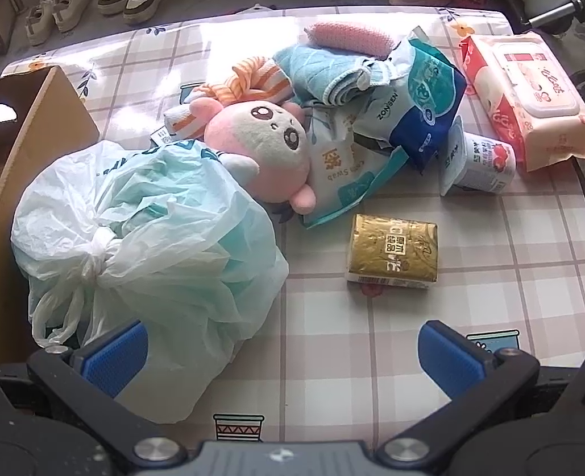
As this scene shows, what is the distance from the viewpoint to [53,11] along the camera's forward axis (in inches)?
47.80

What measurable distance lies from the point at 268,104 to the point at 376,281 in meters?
0.181

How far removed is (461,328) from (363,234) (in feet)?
0.392

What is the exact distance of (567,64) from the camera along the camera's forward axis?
110.9 centimetres

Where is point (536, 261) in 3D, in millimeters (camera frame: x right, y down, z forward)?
(237, 24, 366)

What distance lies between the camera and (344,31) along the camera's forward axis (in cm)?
42.5

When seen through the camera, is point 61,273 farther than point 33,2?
No

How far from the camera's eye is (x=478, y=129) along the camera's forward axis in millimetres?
440

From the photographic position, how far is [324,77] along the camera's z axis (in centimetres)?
36.1

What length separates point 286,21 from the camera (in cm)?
52.7

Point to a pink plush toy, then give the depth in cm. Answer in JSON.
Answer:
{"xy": [264, 146], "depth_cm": 34.4}

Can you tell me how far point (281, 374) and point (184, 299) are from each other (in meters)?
0.118

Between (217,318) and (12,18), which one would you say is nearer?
(217,318)

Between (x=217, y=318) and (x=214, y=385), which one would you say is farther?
(x=214, y=385)

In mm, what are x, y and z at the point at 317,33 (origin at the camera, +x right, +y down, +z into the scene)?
(28, -224, 429)

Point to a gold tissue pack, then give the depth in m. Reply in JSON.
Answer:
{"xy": [395, 248], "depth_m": 0.349}

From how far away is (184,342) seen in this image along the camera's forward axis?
0.268 m

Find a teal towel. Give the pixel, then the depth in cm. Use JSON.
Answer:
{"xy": [327, 72], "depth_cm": 36.1}

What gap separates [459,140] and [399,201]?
8.3 centimetres

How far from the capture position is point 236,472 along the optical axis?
53mm

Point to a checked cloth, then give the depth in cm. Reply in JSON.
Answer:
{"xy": [474, 277], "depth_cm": 36.4}
